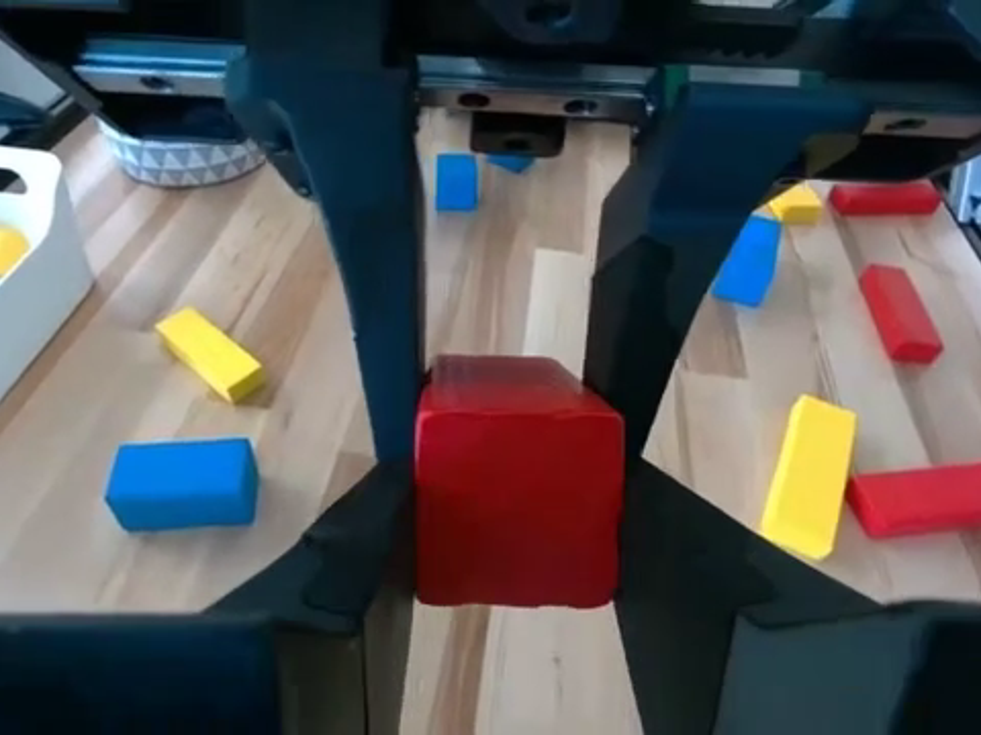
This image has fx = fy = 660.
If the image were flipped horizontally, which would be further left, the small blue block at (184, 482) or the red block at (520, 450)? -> the red block
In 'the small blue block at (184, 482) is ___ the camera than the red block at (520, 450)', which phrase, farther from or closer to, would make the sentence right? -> farther from
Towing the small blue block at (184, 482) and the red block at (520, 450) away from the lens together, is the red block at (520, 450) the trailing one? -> yes
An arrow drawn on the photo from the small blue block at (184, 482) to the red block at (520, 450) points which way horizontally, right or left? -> right
